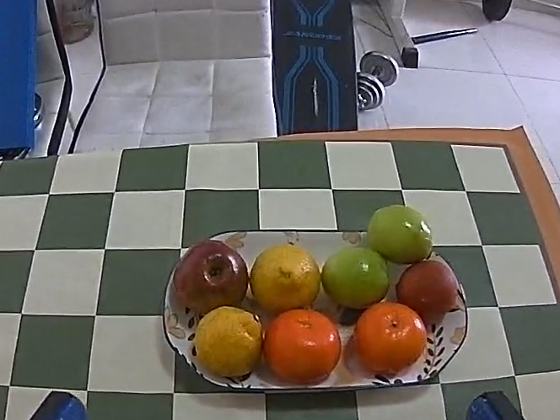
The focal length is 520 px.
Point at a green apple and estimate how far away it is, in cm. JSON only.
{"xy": [397, 231], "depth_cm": 45.3}
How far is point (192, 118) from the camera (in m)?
1.04
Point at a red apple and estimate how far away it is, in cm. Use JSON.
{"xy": [210, 273], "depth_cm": 42.6}
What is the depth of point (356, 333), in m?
0.43
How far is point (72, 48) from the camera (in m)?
1.91
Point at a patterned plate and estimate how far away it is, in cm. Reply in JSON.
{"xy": [449, 334], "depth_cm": 45.3}
